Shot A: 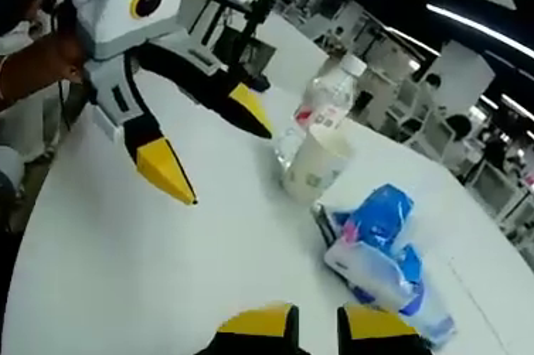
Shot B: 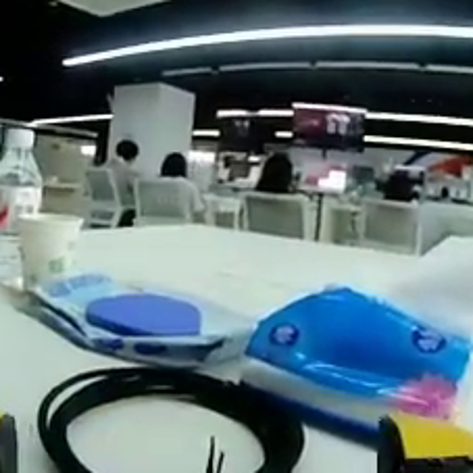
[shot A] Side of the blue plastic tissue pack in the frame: right.
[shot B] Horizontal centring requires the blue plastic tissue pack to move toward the right.
